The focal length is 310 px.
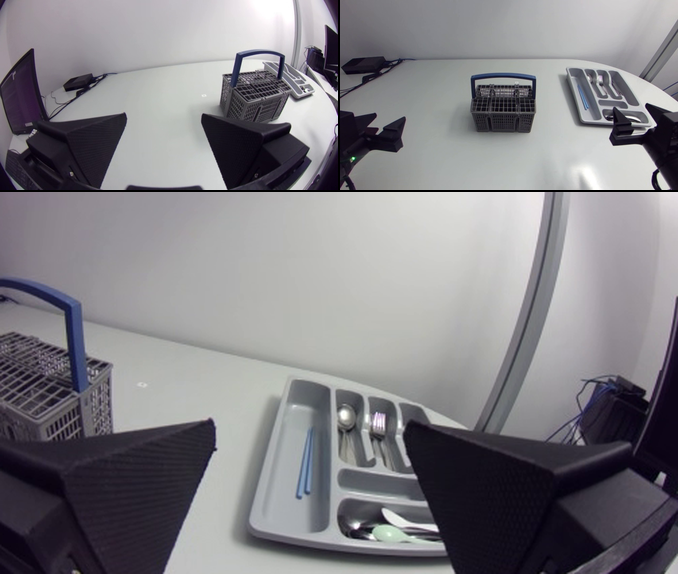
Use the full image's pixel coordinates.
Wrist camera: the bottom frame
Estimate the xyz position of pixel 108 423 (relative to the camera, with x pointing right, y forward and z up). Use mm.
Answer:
(-290, 308, -61)

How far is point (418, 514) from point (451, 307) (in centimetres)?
62.9

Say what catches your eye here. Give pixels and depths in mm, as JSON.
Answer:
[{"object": "fork", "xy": [376, 426], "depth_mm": 588}, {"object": "spoon", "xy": [346, 414], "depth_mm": 581}, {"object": "thin blue stick", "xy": [306, 458], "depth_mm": 450}]

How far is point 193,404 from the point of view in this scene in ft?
1.623

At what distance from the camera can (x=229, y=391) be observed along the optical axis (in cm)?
58.0

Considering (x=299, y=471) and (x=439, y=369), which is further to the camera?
(x=439, y=369)

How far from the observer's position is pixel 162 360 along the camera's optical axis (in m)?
0.606

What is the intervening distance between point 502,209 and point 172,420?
0.988 metres

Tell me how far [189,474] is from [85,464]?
43 millimetres

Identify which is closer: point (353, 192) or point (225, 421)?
point (225, 421)

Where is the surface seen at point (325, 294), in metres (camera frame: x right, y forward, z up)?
(-0.033, 0.750, 0.223)

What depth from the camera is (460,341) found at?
865 millimetres

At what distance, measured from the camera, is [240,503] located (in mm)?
335

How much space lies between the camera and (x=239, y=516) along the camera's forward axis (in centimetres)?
31.6

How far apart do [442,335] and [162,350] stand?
75.6 cm

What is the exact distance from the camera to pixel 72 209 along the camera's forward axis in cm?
51.4

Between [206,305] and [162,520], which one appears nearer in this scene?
[162,520]

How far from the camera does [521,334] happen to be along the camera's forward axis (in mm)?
633
